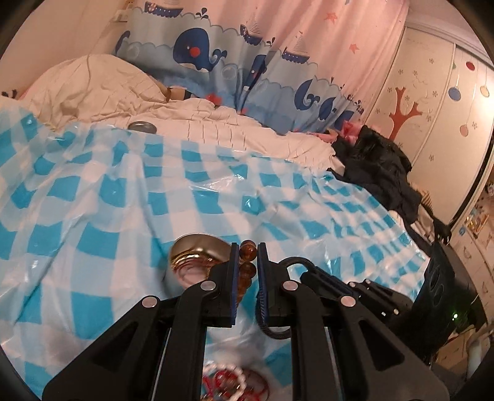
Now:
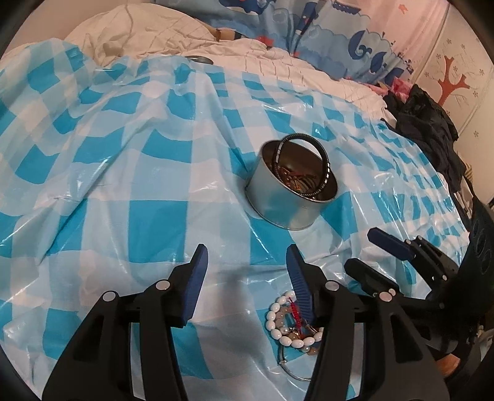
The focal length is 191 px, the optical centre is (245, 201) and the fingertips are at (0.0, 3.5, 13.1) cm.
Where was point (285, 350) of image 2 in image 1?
out of view
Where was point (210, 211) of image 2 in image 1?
[127, 306]
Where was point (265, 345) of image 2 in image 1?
out of view
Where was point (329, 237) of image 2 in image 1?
[241, 323]
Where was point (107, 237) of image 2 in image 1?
[59, 316]
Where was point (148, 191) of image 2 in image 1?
[82, 285]
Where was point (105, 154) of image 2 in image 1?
[49, 247]
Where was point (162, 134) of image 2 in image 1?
[95, 226]
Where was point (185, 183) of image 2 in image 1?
[108, 281]
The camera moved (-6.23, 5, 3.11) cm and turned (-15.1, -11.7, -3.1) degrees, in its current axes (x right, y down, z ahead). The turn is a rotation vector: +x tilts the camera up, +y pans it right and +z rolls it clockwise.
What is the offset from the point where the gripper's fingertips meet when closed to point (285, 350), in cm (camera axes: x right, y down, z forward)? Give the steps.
Match in image 1: out of view, so can't triangulate
Depth by eye ≈ 11.8 cm
Right of the camera ≈ 3.2 cm
Down from the camera ≈ 12.2 cm
From the fingertips = (right, down, depth) - fingertips = (3.2, 12.2, 11.8) - (0.0, 3.5, 13.1) = (3.2, 8.7, -1.3) cm
Is that point where the fingertips would close? no
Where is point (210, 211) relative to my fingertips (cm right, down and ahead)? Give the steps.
Match in image 1: (127, 306)
Lens distortion: too large to triangulate
Depth by eye ≈ 16.8 cm
Right of the camera = (x - centre x) * depth / focal length = (210 - 245) * 16.8 / 191 = -3.1 cm
Down from the camera = (y - centre y) * depth / focal length = (211 - 201) * 16.8 / 191 = 0.9 cm
From the fingertips = (right, down, depth) - fingertips = (-3.1, 0.9, 16.8) - (0.0, 3.5, 13.1) = (-3.1, -2.6, 3.7) cm
Is that point where the fingertips would close? no
